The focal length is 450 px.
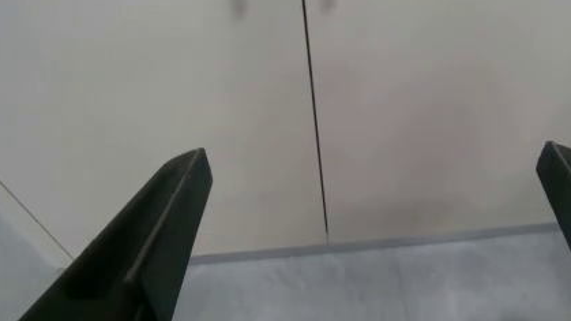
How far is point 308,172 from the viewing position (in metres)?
0.550

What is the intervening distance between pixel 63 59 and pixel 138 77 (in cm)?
6.3

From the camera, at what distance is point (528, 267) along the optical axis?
2.396 feet

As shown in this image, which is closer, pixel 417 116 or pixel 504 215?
pixel 417 116

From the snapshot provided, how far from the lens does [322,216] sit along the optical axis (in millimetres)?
622

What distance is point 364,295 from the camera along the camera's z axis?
737 mm

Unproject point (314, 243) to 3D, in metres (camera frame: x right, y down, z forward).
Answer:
(0.045, 0.127, 0.674)

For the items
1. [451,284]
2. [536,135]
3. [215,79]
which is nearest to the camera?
[215,79]

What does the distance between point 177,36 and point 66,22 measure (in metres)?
0.089

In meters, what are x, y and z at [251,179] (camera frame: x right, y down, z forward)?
(-0.040, 0.024, 0.558)

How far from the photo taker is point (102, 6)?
1.280 feet

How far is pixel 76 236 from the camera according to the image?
0.642 meters

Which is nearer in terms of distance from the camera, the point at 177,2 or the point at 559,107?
the point at 177,2

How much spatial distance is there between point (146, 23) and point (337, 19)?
163mm

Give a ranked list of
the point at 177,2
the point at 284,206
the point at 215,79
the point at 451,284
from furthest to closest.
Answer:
1. the point at 451,284
2. the point at 284,206
3. the point at 215,79
4. the point at 177,2

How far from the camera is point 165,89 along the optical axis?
453 mm

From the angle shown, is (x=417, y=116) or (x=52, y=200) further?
(x=52, y=200)

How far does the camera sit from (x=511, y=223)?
65.8 centimetres

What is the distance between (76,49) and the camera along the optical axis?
0.421m

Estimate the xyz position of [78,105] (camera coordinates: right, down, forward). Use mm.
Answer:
(-201, -53, 469)

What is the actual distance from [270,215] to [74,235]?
10.60 inches

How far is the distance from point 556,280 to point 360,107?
0.523 metres

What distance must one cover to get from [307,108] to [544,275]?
0.552 meters
